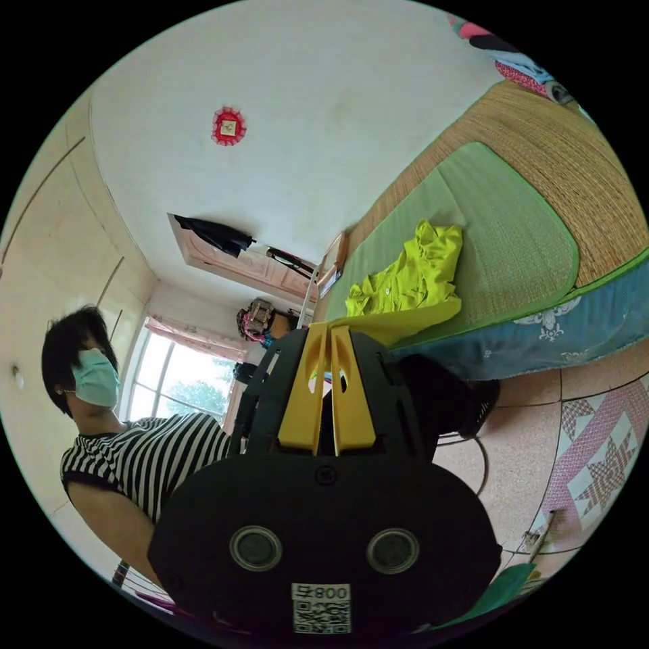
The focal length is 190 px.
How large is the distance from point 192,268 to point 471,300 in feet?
8.584

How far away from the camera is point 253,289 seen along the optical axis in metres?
2.166

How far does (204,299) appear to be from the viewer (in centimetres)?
261.6

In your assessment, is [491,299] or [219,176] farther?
[219,176]

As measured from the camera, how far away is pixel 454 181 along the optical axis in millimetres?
389

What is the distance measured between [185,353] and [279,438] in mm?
3394

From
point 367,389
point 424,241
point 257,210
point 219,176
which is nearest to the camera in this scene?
point 367,389

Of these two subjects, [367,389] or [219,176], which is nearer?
[367,389]

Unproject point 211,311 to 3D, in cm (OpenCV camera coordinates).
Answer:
(-180.9, -29.9, 263.8)

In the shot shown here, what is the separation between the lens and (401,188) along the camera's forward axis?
0.670 meters

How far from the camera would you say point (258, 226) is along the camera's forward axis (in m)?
1.229

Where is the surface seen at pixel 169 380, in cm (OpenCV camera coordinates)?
(-257.4, 78.9, 239.3)

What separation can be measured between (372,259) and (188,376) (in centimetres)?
316.7

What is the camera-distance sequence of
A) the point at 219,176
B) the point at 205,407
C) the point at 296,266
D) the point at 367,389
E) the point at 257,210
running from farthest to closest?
the point at 205,407 > the point at 296,266 > the point at 257,210 > the point at 219,176 > the point at 367,389

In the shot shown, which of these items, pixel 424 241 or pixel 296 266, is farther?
pixel 296 266

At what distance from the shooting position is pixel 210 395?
262.1cm

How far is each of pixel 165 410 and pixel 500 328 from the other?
12.554ft

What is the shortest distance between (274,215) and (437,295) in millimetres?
1197

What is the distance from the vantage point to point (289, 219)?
44.91 inches

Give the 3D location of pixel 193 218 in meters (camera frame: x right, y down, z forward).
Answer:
(-1.101, -0.918, 1.166)

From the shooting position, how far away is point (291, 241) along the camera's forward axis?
1.351m

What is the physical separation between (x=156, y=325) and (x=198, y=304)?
0.778m

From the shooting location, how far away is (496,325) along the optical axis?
25.1 cm
